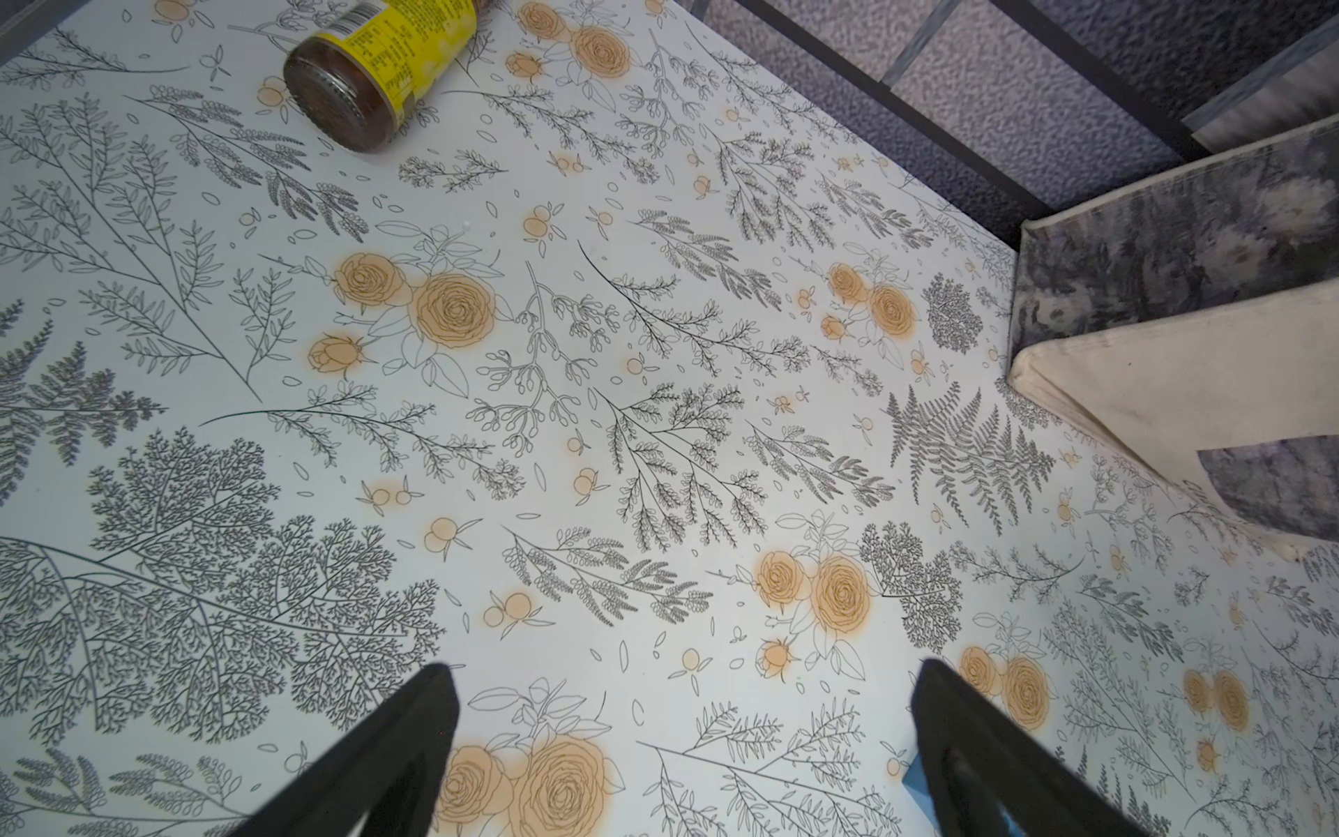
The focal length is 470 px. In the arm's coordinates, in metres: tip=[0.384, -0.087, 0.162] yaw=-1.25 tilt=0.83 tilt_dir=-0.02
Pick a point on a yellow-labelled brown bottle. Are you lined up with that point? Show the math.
Yellow-labelled brown bottle: pixel (365, 68)
Going straight down, the gripper lands at: (571, 619)
Error right in the image ≈ -0.113 m
Error up in the image ≈ 0.226 m
Image right, in the arm's axes = (cos(yaw), sin(yaw)) = (cos(-1.25), sin(-1.25)) = (0.315, -0.949)
Image up, in the arm's axes = (-sin(yaw), cos(yaw)) = (0.949, 0.315)
Move = error right × image right + error up × image up = -0.113 × (0.315, -0.949) + 0.226 × (0.949, 0.315) = (0.179, 0.178) m
Goal = tip + move = (0.384, -0.087) + (0.179, 0.178) = (0.563, 0.091) m
Distance to move = √(0.179² + 0.178²) = 0.252 m
Lined up (within 0.02 m)? 0.252 ≥ 0.02, so no
